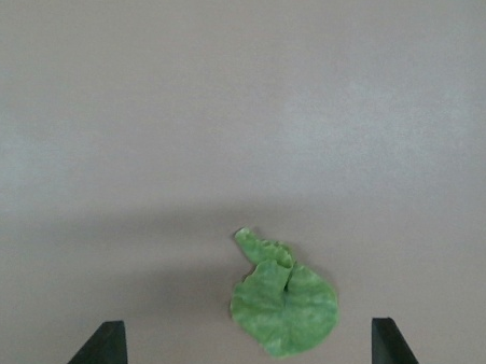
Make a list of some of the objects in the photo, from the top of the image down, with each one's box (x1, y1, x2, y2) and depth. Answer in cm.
green leaf: [234, 228, 294, 268]; 44.7 cm
green leaf: [231, 260, 338, 358]; 44.6 cm

